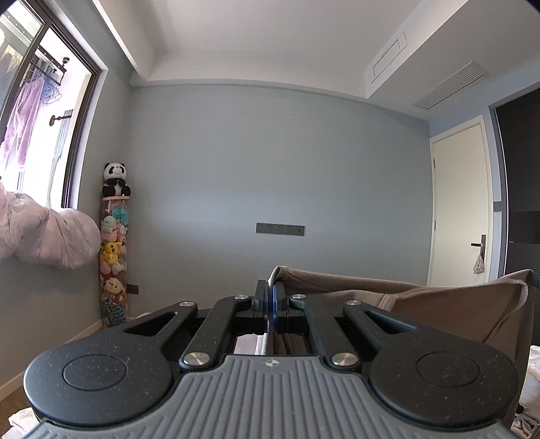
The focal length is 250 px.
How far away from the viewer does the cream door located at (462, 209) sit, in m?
1.93 metres
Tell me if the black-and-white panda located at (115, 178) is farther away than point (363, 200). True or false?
false
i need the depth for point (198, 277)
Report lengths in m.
2.09 metres
